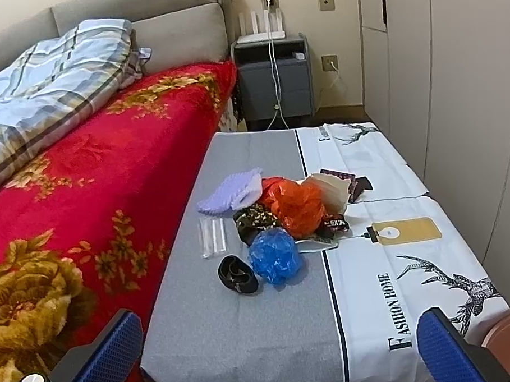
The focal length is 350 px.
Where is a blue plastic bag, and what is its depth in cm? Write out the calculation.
Location: (275, 258)
Opposite edges: (262, 231), (285, 280)
Apparent size = sqrt((285 - 262)^2 + (280 - 231)^2) = 54 px
True size: about 7.5 cm
Depth = focal length * true size / apparent size = 350 * 7.5 / 54 = 48.6 cm
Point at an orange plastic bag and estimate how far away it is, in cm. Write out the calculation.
Location: (297, 205)
Opposite edges: (277, 217), (312, 185)
Apparent size = sqrt((312 - 277)^2 + (217 - 185)^2) = 47 px
True size: about 7.0 cm
Depth = focal length * true size / apparent size = 350 * 7.0 / 47 = 52.1 cm
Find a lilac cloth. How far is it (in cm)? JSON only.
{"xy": [241, 190], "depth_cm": 61.8}
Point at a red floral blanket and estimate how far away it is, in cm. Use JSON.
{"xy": [67, 245], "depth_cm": 36.8}
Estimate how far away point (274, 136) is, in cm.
92.7
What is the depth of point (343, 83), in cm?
181.6
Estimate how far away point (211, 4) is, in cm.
136.2
